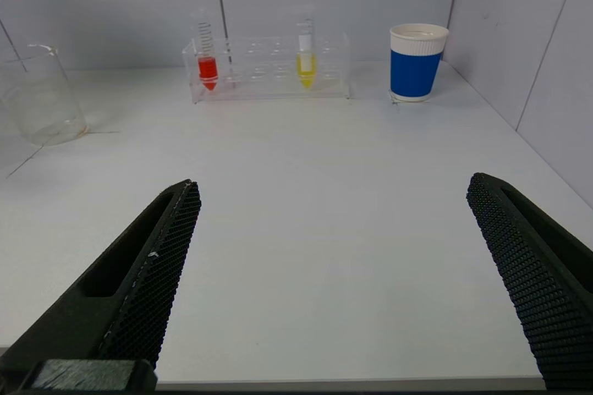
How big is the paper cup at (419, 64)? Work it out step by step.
Real size ≈ 10.9 cm
Endpoints: (419, 23), (419, 100)
Size in pixels = 100 − 23 = 77 px
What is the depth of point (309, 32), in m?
0.498
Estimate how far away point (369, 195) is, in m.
0.353
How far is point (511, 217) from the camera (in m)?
0.099
